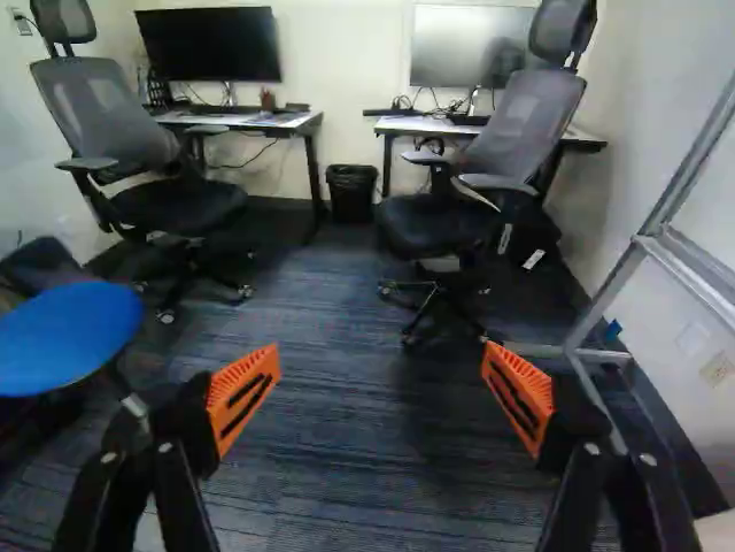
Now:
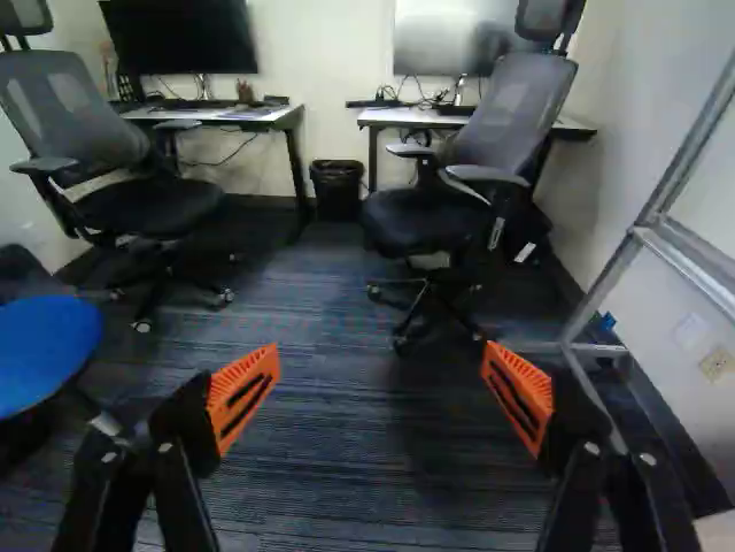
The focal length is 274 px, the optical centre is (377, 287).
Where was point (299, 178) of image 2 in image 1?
[315, 182]
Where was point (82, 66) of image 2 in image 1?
[120, 71]
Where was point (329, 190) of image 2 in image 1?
[343, 193]
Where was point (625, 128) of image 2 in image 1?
[634, 140]
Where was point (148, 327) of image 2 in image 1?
[172, 318]
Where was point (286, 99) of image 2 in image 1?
[307, 106]
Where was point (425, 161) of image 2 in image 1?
[438, 168]
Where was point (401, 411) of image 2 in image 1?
[409, 405]
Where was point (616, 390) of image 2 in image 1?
[618, 394]
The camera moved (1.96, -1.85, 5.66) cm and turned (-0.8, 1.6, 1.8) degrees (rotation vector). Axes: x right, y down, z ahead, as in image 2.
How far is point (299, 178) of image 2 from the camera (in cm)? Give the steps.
Match in image 1: (315, 182)
Lens distortion: small
Without the rotation = (315, 182) rotated by (0.8, -1.6, -1.8) degrees = (303, 179)
Disparity in x = 303 − 299 = 4 px, too small to triangulate
Estimated depth ≈ 203.2 cm
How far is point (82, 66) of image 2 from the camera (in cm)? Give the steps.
Match in image 1: (120, 71)
Lens distortion: too large to triangulate
Estimated depth ≈ 106.0 cm
